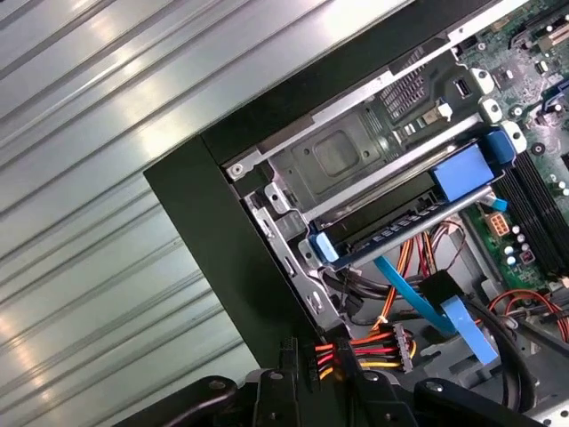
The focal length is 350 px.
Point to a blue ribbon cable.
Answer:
(462, 330)

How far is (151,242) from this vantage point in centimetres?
36.0

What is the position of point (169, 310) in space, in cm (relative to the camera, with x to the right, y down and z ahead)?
(-12.0, 9.6, 36.4)

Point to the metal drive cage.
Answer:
(347, 160)

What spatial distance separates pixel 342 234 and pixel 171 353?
0.27m

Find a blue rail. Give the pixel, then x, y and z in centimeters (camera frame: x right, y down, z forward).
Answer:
(462,170), at (9.4, -2.5, 18.4)

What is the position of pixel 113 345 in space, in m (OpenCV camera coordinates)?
(-0.181, 0.135, 0.369)

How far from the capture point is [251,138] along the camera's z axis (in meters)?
0.17

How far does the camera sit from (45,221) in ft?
1.20

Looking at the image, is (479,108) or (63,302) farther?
(63,302)

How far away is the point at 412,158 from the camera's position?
188 millimetres

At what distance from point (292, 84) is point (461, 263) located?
10.24 inches

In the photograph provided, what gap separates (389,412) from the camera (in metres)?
0.09

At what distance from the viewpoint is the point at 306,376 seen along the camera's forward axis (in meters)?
0.17

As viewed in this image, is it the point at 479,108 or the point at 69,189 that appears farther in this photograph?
the point at 69,189

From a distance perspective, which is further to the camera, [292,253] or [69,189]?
[69,189]

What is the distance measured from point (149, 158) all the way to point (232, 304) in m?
0.23

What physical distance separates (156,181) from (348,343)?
4.70 inches

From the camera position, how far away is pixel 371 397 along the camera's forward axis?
95mm

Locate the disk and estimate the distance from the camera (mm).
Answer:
(391, 227), 194 mm

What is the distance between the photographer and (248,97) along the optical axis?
34.5cm
